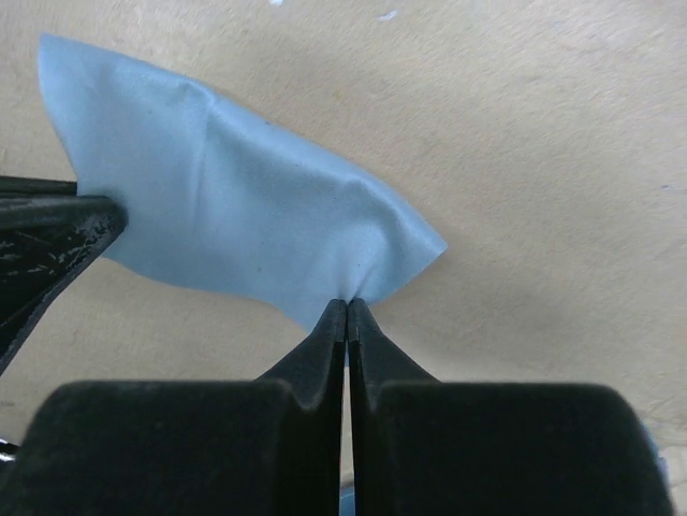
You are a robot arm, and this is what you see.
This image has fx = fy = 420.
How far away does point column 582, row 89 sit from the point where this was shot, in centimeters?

14.3 cm

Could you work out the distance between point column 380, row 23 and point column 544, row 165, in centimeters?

7.6 cm

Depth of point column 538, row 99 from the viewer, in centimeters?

14.5 cm

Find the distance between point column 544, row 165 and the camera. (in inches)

6.0 in

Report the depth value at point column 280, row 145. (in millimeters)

142 mm

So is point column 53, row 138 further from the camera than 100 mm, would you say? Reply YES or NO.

YES

